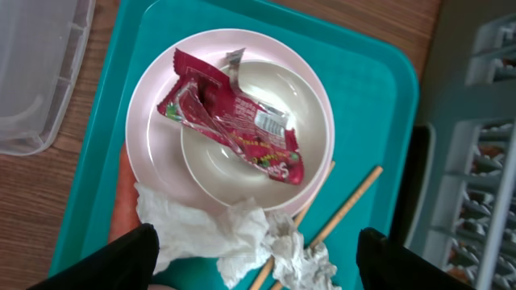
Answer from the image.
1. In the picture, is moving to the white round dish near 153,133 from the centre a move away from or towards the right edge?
away from
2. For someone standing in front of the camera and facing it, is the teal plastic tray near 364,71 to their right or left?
left
